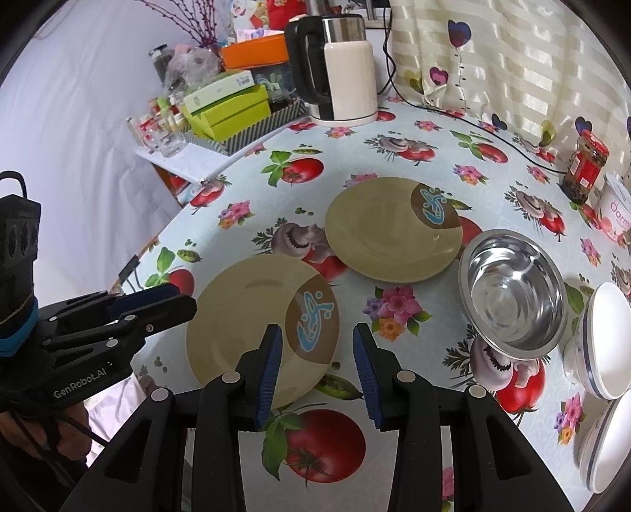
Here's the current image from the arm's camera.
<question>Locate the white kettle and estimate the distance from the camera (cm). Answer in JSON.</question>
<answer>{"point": [339, 67], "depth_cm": 31}</answer>
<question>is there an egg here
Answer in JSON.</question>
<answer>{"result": false}</answer>
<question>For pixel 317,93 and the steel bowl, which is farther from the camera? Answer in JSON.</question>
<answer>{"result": "pixel 317,93"}</answer>
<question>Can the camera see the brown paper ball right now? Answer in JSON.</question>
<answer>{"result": false}</answer>
